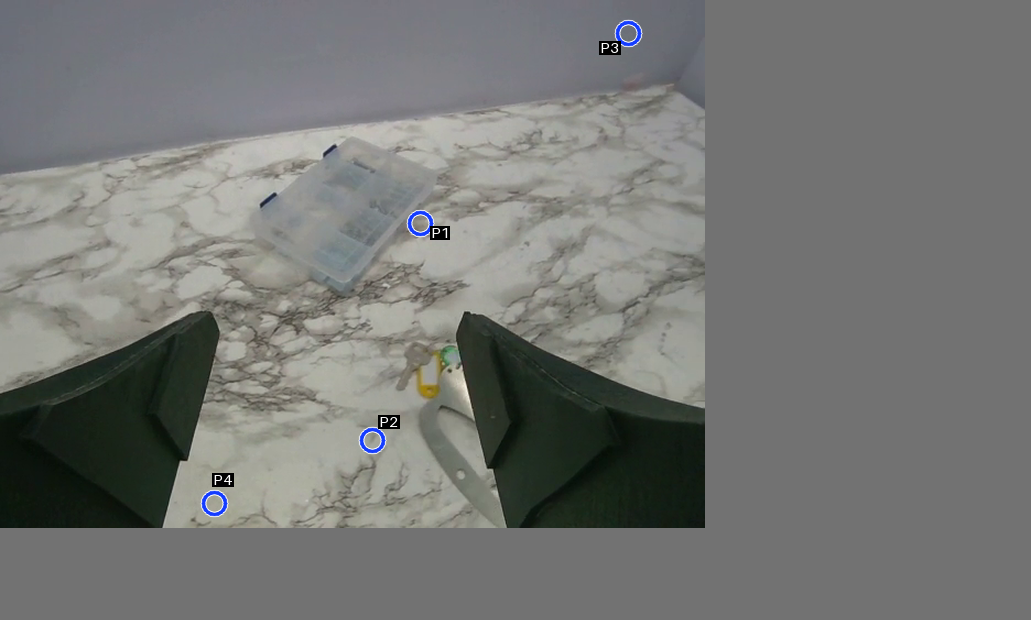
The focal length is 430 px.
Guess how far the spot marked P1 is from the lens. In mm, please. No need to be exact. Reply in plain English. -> From the look of it, the spot marked P1 is 535 mm from the camera.
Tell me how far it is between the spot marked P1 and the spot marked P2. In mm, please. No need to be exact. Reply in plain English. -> The segment joining the spot marked P1 and the spot marked P2 has a length of 270 mm.
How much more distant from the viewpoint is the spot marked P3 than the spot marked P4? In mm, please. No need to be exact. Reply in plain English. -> The spot marked P3 is farther from the camera than the spot marked P4 by 351 mm.
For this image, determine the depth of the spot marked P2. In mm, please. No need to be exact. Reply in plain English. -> Measured from the camera, the spot marked P2 is 369 mm away.
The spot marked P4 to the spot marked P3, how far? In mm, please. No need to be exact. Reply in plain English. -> distance from the spot marked P4 to the spot marked P3 is roughly 861 mm
